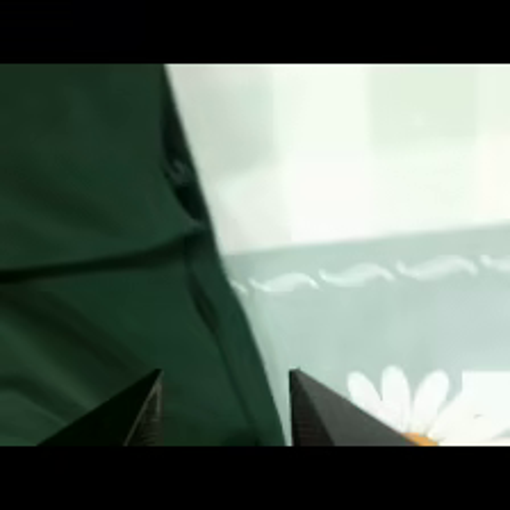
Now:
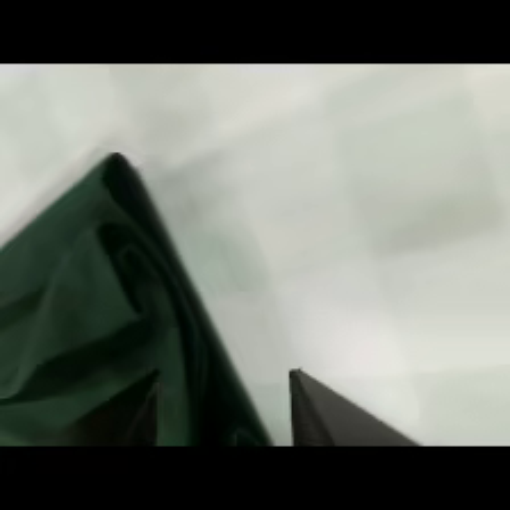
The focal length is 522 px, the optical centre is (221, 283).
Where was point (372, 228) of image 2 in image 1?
out of view
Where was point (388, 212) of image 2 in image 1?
out of view
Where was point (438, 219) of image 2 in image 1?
out of view
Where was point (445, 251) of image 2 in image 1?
out of view
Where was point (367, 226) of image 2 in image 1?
out of view
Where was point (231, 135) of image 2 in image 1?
out of view
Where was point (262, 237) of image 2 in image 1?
out of view
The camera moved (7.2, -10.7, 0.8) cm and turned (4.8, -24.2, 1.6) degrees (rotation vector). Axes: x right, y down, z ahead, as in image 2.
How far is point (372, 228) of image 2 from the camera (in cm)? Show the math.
Same point in image 1: out of view, so can't triangulate
Depth by eye ≈ 17.7 cm
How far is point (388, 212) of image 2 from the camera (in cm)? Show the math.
Same point in image 1: out of view, so can't triangulate
Depth by eye ≈ 17.2 cm
